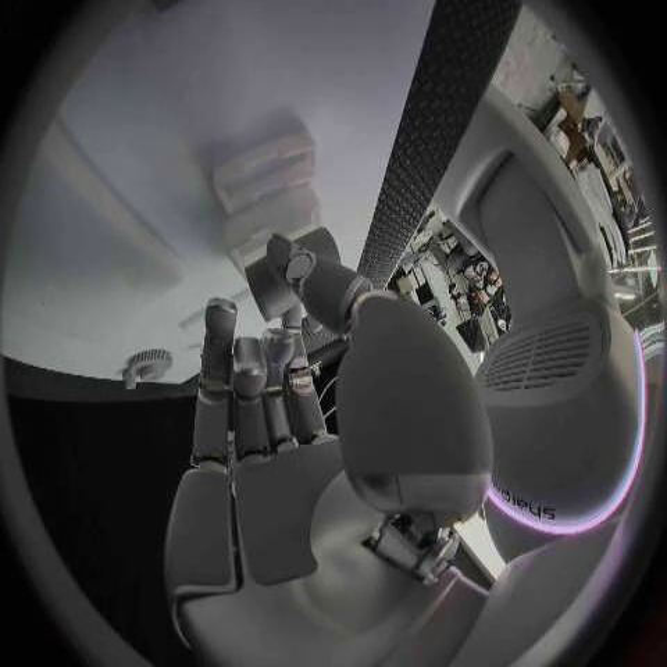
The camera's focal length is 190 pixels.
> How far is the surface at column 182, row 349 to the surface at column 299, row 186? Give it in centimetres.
Roughly 23.1cm.
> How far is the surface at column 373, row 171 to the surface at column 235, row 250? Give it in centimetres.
Roughly 11.9cm.
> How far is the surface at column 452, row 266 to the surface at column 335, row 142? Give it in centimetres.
Roughly 252.0cm.
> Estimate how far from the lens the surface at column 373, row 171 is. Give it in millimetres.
123mm.
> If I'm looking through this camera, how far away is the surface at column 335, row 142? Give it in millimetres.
Estimated at 92mm.
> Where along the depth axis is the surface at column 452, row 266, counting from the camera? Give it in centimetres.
About 199.2cm from the camera.
